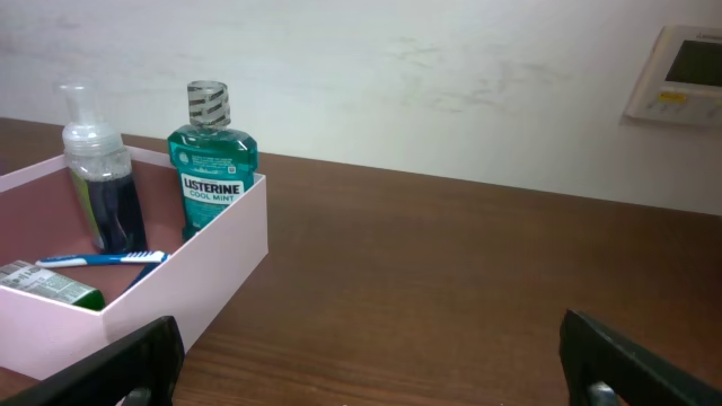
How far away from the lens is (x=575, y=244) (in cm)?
47.1

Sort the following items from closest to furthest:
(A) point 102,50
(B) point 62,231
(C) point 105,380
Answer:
(C) point 105,380 < (B) point 62,231 < (A) point 102,50

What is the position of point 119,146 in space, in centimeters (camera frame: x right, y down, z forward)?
(-21.2, -4.9, 32.3)

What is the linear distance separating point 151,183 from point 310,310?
222 millimetres

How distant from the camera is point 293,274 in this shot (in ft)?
1.20

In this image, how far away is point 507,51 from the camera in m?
0.52

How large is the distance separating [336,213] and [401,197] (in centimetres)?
10.9

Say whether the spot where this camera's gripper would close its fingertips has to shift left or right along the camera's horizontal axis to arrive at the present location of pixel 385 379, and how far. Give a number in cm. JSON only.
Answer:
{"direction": "right", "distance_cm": 2.1}

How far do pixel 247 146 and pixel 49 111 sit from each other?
58.8 cm

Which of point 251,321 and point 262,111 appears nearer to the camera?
point 251,321

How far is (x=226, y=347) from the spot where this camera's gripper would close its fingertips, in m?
0.23

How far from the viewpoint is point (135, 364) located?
7.6 centimetres

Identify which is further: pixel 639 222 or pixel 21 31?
pixel 21 31

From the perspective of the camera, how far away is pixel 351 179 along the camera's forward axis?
57.2cm

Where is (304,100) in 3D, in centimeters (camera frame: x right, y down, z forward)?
(-8.7, -16.3, 59.3)

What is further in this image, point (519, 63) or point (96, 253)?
point (519, 63)

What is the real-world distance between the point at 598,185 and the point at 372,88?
40.4 cm

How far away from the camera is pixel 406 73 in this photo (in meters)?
0.55

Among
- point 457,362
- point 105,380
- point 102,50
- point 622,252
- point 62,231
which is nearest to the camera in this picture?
point 105,380

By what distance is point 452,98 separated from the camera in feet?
1.84

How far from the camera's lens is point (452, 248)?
0.43m

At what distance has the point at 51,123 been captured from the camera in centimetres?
66.7

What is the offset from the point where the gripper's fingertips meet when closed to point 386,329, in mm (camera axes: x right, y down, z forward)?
(25, 76, 221)

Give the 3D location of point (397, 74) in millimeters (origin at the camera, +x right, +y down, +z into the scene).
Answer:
(61, -192, 556)

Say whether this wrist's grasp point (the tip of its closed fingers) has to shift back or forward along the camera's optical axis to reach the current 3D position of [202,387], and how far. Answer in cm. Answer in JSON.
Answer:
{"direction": "forward", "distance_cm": 15.9}

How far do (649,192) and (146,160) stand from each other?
2.398ft

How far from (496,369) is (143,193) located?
389mm
